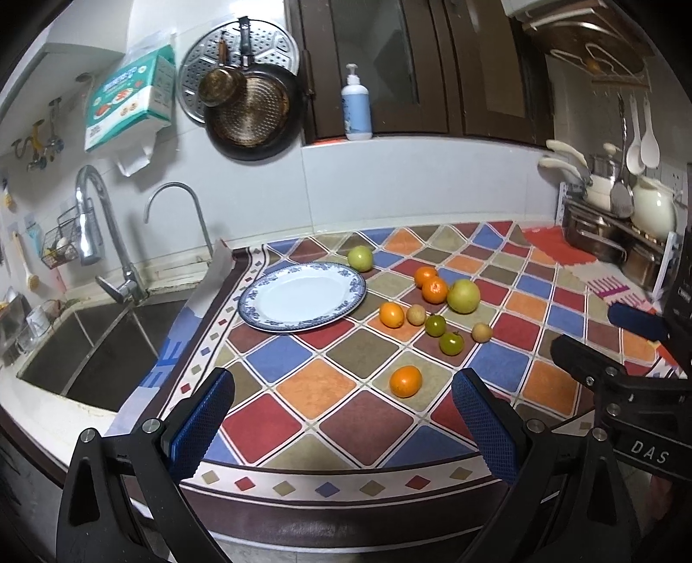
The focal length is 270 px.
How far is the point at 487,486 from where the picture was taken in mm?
154

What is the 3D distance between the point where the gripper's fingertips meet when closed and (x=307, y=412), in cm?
15.4

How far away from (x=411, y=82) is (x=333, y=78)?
0.195 m

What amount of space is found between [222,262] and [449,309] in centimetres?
46.8

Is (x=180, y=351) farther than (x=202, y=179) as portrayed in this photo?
No

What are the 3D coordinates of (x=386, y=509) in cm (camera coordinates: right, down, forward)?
(3.4, 16.9, 15.8)

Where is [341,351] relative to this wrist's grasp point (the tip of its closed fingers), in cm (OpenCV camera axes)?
(-0.2, 3.6, 19.9)

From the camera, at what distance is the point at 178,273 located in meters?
0.618

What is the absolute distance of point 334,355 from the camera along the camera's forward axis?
324mm

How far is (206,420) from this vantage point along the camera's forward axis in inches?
3.03

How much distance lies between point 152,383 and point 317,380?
265 mm

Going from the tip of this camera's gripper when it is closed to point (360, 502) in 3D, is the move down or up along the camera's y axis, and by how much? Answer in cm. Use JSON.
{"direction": "down", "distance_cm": 13.2}

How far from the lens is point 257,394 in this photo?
27.8 centimetres

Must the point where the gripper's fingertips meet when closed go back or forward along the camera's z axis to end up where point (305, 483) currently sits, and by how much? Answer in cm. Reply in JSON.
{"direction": "forward", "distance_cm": 5.4}

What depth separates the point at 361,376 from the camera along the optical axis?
0.948 feet

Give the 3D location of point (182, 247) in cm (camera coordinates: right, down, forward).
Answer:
(-42.5, -12.3, 60.5)

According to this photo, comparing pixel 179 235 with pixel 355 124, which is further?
pixel 179 235

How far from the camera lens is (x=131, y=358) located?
0.374 metres

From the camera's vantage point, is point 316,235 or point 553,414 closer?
point 553,414

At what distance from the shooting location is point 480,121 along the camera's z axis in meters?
0.527

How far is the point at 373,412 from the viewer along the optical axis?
0.246m

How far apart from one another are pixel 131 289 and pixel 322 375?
22.50 inches

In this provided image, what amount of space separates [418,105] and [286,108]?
0.327 m

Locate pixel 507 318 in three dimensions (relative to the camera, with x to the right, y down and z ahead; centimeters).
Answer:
(24.2, 3.5, 33.8)

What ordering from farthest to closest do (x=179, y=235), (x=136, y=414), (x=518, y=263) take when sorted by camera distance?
(x=179, y=235) > (x=518, y=263) > (x=136, y=414)

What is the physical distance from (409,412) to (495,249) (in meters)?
0.473

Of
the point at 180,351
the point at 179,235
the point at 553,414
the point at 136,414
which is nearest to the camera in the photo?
the point at 553,414
